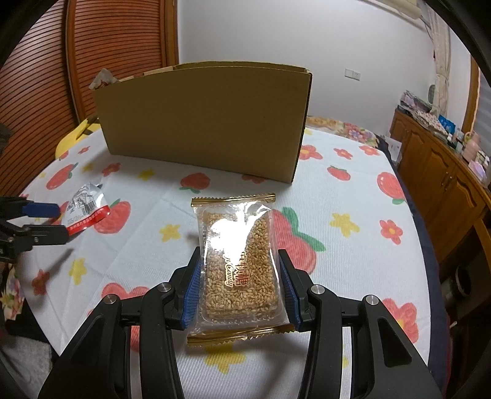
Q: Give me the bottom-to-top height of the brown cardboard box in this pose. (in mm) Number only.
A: 120
